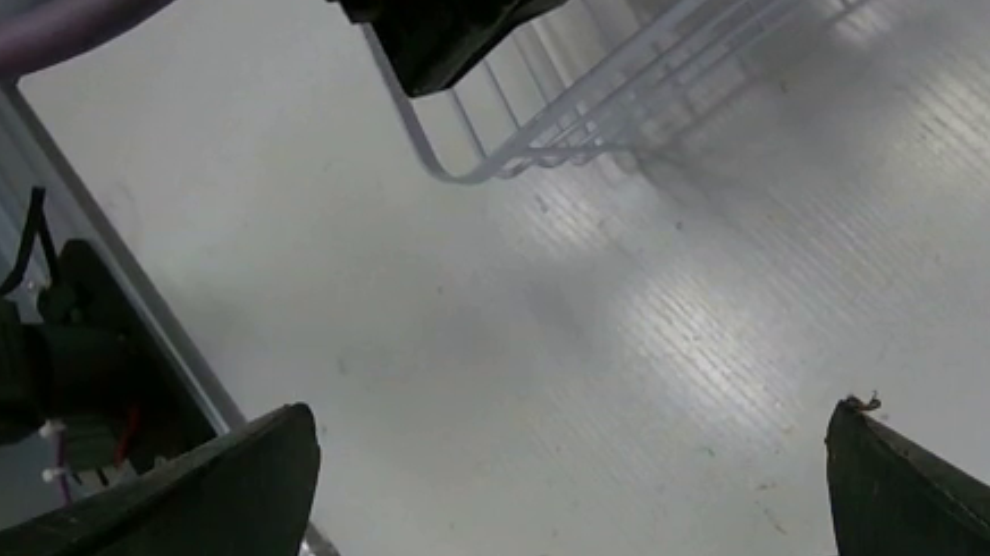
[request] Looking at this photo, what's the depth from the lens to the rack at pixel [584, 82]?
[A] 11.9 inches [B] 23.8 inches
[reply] A
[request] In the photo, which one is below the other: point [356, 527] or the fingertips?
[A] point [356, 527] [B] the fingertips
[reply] A
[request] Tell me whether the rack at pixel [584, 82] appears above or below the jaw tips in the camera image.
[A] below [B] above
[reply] B
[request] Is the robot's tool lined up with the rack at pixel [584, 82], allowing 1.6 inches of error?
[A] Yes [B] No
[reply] B
